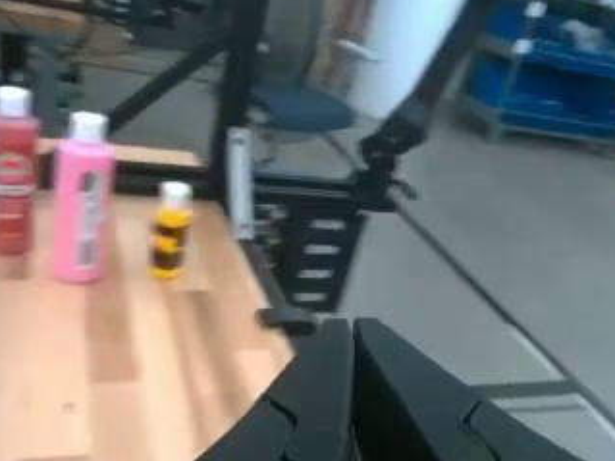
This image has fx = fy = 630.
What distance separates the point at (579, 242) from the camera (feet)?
about 10.6 ft
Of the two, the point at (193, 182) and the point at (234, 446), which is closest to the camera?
the point at (234, 446)
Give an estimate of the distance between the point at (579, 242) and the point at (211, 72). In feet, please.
about 9.6 ft
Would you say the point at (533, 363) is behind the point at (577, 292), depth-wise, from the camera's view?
no
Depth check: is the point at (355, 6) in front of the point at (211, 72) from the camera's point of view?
no
